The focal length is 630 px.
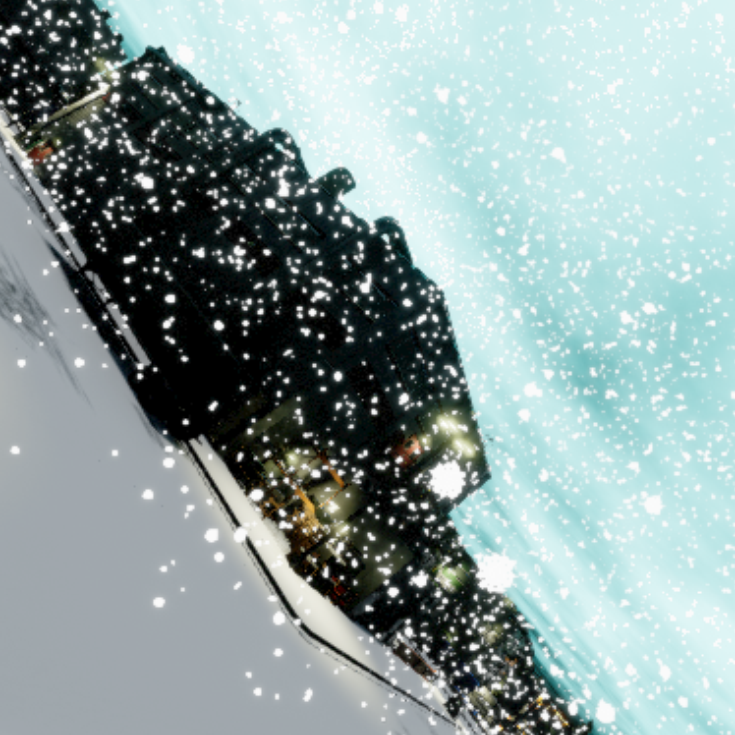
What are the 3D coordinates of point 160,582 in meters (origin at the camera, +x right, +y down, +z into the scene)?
(-4.24, 4.50, 13.59)

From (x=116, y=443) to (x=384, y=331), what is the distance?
18.5 meters

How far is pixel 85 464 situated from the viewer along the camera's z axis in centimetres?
1479

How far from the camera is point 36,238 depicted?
1255 inches

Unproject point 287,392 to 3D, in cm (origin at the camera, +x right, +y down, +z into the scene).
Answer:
(-405, 135, 3412)

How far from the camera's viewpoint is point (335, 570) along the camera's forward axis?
31.3m

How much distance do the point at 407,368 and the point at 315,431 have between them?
6730mm

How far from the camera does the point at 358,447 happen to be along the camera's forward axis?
132ft

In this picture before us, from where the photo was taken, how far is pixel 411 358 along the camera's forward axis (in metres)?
38.2

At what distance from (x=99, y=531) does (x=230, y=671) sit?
4042mm

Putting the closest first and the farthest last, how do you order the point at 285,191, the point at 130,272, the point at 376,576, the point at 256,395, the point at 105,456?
the point at 285,191 → the point at 105,456 → the point at 256,395 → the point at 130,272 → the point at 376,576

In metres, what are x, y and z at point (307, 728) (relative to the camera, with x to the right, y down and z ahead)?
(-1.41, 8.82, 15.37)

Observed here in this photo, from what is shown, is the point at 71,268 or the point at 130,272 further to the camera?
the point at 71,268

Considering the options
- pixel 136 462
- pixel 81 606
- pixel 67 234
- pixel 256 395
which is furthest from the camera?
pixel 67 234

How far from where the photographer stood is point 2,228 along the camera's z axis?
85.3 ft

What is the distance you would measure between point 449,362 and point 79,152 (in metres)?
35.6

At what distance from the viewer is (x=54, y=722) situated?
742 centimetres

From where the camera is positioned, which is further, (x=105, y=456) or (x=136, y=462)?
(x=136, y=462)

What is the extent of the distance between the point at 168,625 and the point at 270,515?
22.9m

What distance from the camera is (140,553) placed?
45.3ft

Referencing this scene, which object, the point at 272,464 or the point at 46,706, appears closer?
the point at 46,706

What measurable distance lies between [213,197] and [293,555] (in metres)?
27.5

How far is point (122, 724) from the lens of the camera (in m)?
8.57
